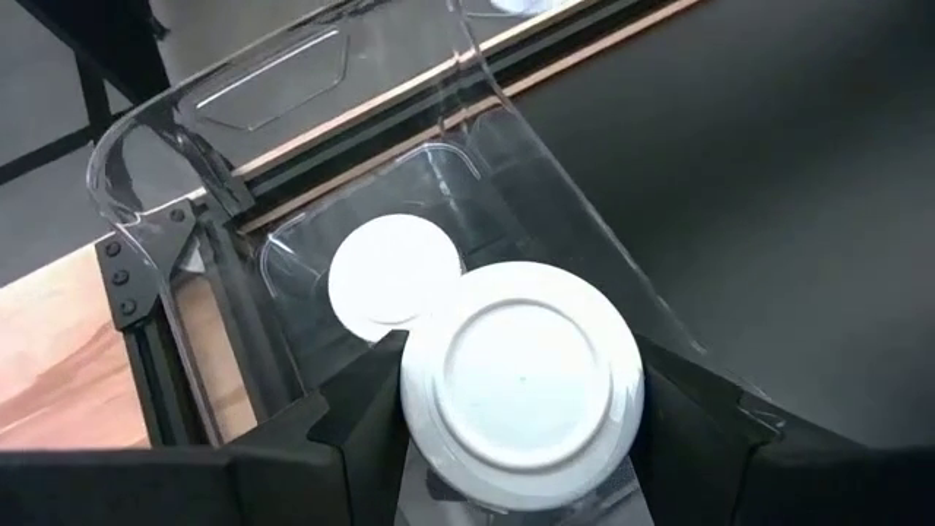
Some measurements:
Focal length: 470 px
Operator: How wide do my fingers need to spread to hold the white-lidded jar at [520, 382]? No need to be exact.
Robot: Close to 42 mm.
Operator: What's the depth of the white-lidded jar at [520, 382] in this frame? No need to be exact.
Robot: The camera is 83 mm from the white-lidded jar at [520, 382].
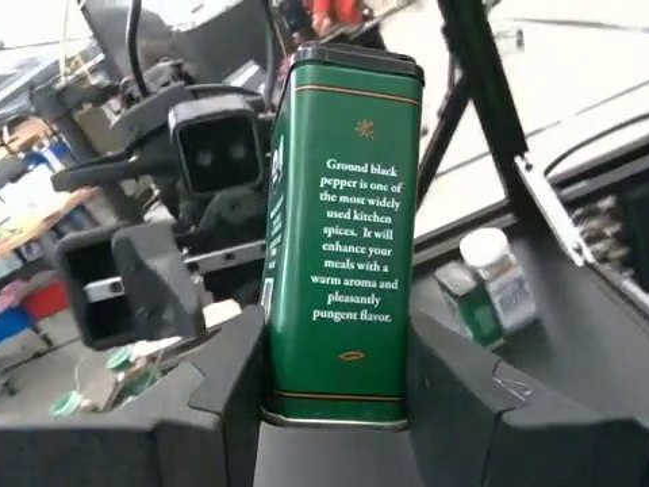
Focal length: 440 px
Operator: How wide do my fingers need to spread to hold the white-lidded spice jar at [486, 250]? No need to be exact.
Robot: Close to 40 mm.
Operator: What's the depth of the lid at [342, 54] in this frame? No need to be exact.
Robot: The camera is 93 mm from the lid at [342, 54].
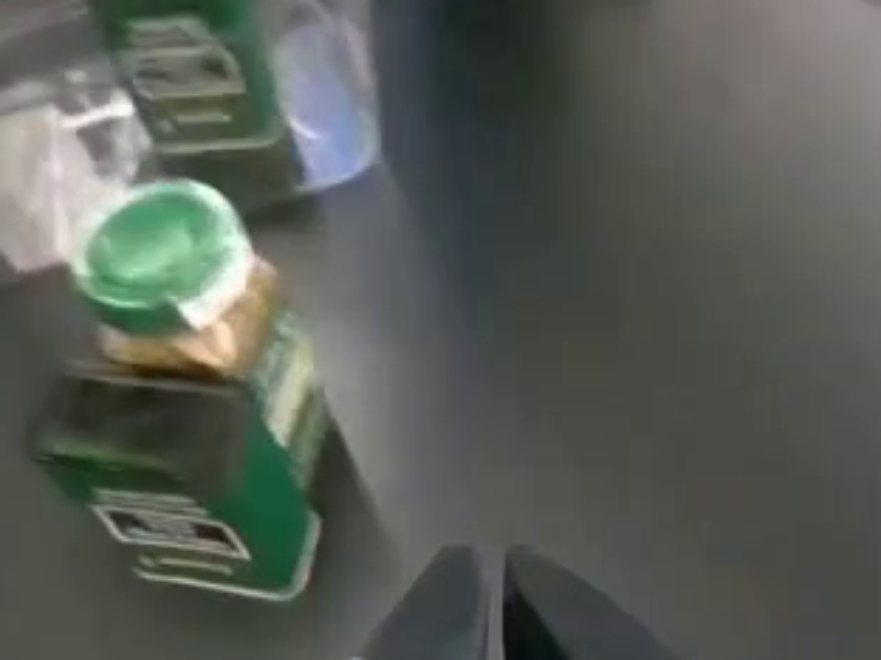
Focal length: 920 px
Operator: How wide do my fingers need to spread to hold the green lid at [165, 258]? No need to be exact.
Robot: Close to 44 mm.
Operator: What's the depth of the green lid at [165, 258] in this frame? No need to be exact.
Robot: The camera is 230 mm from the green lid at [165, 258].
